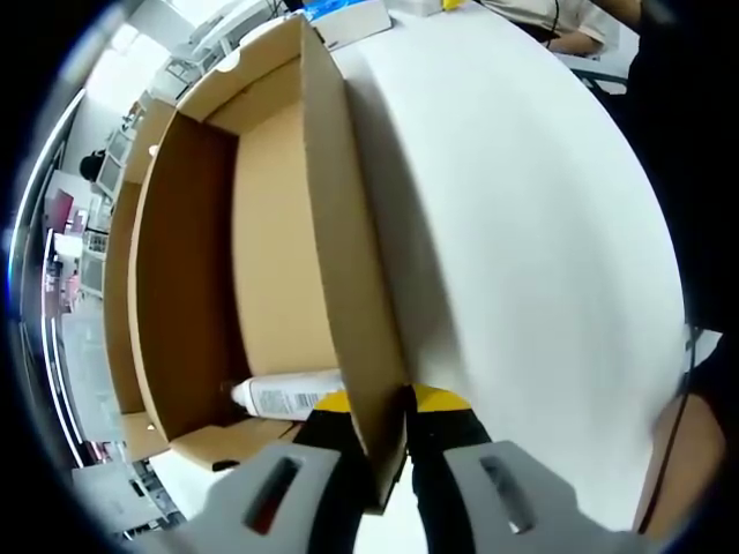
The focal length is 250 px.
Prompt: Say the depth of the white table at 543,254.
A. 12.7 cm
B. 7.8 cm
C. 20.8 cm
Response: A

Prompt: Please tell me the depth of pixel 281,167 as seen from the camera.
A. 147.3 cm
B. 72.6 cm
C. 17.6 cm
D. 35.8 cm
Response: C

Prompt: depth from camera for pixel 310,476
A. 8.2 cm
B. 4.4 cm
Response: B

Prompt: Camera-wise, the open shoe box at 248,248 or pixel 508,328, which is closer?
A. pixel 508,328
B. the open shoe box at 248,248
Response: A

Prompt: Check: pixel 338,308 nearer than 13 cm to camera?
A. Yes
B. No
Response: A

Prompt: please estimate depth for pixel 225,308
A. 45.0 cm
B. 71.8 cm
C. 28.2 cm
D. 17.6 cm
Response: D

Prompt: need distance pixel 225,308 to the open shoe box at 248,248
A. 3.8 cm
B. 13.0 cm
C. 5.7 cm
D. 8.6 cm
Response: C

